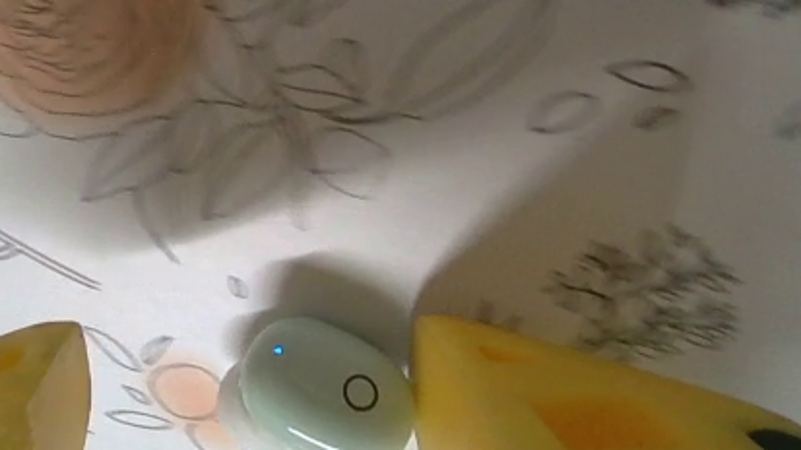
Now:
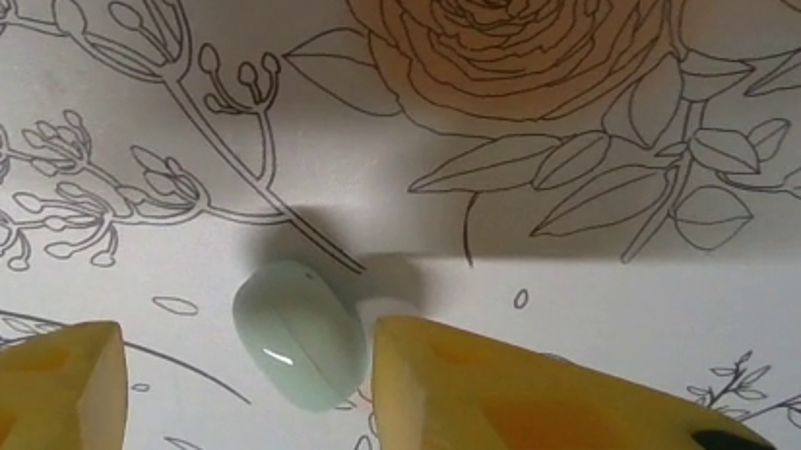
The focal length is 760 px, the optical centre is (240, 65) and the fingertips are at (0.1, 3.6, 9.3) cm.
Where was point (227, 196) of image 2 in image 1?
out of view
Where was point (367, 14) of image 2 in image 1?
out of view
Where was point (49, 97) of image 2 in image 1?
out of view
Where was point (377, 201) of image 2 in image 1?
[70, 216]
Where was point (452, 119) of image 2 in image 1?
[77, 123]
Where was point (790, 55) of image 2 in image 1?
out of view
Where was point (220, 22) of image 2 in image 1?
out of view
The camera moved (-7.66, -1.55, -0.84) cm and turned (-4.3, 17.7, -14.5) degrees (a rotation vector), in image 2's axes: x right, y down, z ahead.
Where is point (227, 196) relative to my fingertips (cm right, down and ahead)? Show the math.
Match in image 1: out of view, so can't triangulate
Estimated depth ≈ 10.5 cm
Right of the camera = (x - centre x) × depth / focal length = (227 - 240) × 10.5 / 760 = -0.2 cm
Down from the camera = (y - centre y) × depth / focal length = (196 - 65) × 10.5 / 760 = 1.8 cm
From the fingertips = (right, down, depth) - fingertips = (-0.2, 1.8, 10.5) - (0.1, 3.6, 9.3) = (-0.3, -1.8, 1.2) cm
Between the fingers? no
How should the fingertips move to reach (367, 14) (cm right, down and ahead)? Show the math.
Match in image 1: out of view, so can't triangulate
Estimated depth ≈ 9.1 cm
Right of the camera = (x - centre x) × depth / focal length = (367 - 240) × 9.1 / 760 = 1.5 cm
Down from the camera = (y - centre y) × depth / focal length = (14 - 65) × 9.1 / 760 = -0.6 cm
From the fingertips = (right, down, depth) - fingertips = (1.5, -0.6, 9.1) - (0.1, 3.6, 9.3) = (1.4, -4.2, -0.2) cm
Between the fingers? no
